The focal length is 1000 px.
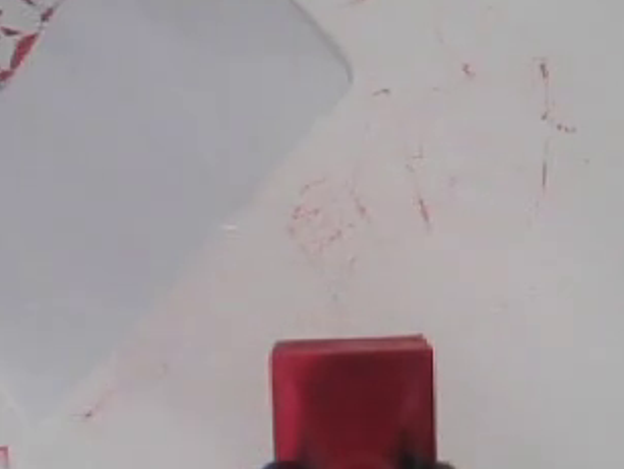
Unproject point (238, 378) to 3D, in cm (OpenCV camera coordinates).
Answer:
(-1.7, 3.4, 23.2)

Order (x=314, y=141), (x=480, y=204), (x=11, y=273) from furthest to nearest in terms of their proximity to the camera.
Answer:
(x=480, y=204) > (x=314, y=141) > (x=11, y=273)

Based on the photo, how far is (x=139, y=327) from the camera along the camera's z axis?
222mm

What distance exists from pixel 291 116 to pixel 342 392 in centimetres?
12.8

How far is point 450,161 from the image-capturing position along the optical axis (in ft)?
0.840

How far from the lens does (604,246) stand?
10.96 inches

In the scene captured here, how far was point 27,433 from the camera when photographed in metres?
0.213

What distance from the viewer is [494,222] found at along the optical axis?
26.2 centimetres

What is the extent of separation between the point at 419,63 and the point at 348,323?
0.068 metres

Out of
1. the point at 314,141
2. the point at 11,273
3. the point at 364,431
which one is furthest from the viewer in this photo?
the point at 314,141

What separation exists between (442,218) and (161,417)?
0.284 feet

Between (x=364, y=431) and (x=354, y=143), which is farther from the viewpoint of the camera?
(x=354, y=143)

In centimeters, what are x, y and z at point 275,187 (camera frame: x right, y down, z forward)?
(-0.9, -1.1, 23.6)

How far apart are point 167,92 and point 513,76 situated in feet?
0.310

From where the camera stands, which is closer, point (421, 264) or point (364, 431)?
point (364, 431)

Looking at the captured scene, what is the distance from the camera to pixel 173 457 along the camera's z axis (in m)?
0.226

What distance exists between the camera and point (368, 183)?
9.69 inches

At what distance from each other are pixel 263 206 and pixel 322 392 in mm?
120

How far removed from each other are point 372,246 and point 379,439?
0.433 ft

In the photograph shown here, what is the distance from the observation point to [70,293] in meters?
0.216

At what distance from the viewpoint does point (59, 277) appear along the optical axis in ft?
0.704

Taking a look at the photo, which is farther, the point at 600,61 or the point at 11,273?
the point at 600,61

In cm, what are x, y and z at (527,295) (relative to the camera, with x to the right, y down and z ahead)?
(5.8, 1.6, 26.7)
